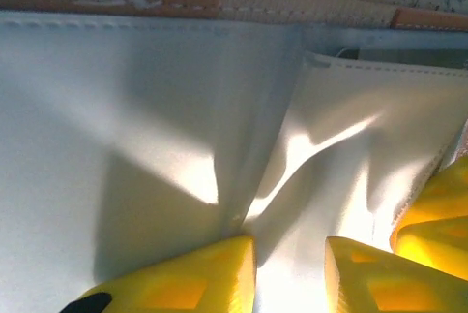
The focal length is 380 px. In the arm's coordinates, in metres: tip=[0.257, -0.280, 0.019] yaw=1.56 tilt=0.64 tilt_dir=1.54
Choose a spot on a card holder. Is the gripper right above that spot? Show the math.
Card holder: at (91, 128)
Spot straight below the gripper: (271, 237)
Offset right in the image ≈ -0.034 m
Offset up in the image ≈ 0.045 m
Image right, in the arm's axes = (cos(yaw), sin(yaw)) = (cos(1.56), sin(1.56)) = (0.011, 1.000)
Image up, in the arm's axes = (-sin(yaw), cos(yaw)) = (-1.000, 0.011)
Move = offset right · image right + offset up · image up = -0.034 · (0.011, 1.000) + 0.045 · (-1.000, 0.011) = (-0.045, -0.034) m
Target = tip + move = (0.257, -0.280) + (-0.045, -0.034) = (0.212, -0.314) m
Distance to move = √((-0.045)² + (-0.034)²) = 0.056 m
Lined up (within 0.02 m)? 0.056 ≥ 0.02, so no
